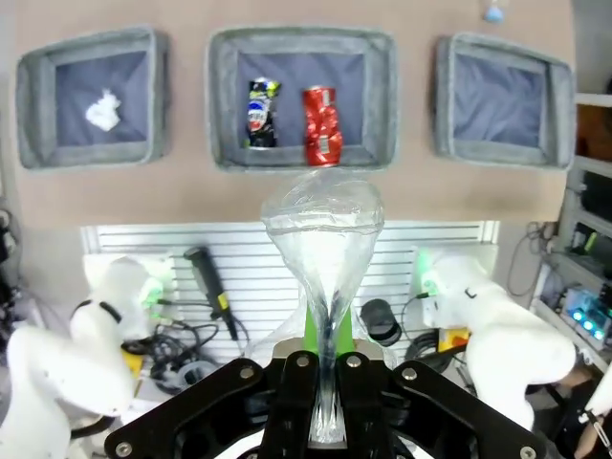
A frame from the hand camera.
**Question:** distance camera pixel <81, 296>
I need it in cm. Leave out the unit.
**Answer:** 158.1

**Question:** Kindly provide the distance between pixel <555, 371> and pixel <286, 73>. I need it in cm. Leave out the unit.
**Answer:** 68.1

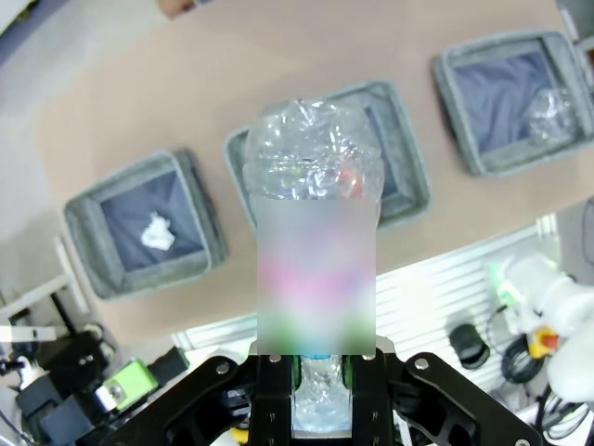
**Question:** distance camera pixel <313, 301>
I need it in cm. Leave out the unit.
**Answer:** 10.0

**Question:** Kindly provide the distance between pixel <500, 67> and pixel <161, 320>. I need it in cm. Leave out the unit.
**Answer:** 85.6

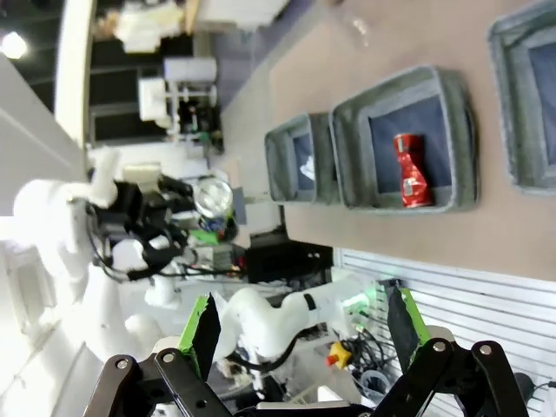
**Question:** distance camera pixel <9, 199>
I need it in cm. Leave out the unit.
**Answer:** 201.3

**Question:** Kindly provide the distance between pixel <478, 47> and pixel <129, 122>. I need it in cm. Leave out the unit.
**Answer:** 636.2

